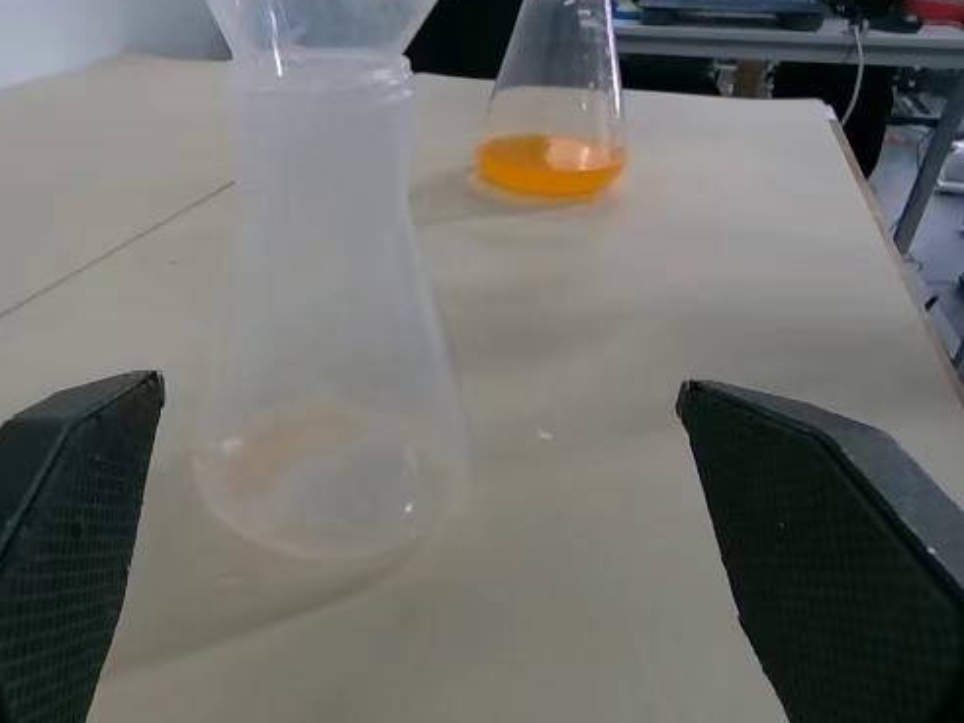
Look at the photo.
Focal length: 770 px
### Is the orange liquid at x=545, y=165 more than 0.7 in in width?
yes

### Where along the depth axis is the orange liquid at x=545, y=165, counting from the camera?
That's 46.2 cm.

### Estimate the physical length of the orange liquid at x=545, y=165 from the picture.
It's 8.8 cm long.

